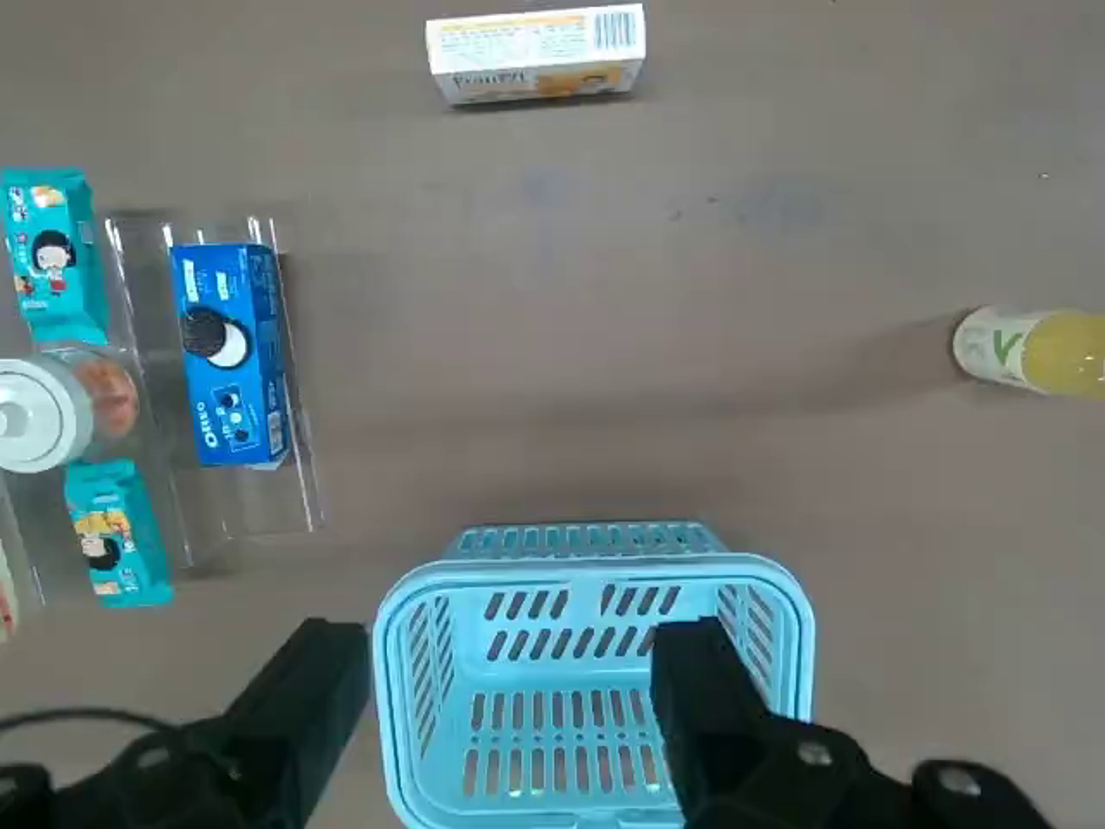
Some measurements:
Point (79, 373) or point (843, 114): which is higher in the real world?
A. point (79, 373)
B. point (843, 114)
A

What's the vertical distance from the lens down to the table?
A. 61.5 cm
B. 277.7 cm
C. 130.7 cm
A

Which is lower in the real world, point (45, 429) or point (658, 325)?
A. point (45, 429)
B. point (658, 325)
B

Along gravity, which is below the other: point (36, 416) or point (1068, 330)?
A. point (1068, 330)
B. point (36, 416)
A

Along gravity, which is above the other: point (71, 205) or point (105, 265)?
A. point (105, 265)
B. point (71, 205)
B

